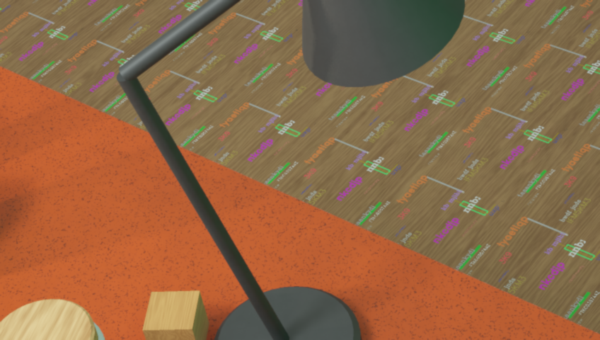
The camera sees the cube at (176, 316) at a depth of 116cm.
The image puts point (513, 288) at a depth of 223cm.
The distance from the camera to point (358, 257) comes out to 123cm.
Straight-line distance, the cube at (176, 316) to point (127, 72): 27cm.
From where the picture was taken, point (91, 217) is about 132cm away.
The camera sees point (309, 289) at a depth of 119cm.
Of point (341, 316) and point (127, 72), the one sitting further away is point (341, 316).
